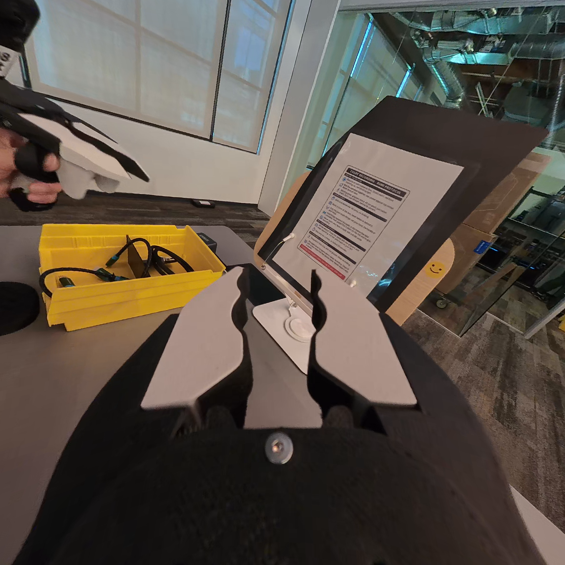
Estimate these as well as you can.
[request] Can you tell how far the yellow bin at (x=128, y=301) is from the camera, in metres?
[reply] 0.430
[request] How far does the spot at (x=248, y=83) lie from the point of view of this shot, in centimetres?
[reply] 283.9
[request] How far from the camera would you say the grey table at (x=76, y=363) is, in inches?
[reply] 14.4
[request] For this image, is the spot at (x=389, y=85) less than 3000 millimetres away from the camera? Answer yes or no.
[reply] No
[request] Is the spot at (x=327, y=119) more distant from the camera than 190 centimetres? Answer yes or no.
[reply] Yes
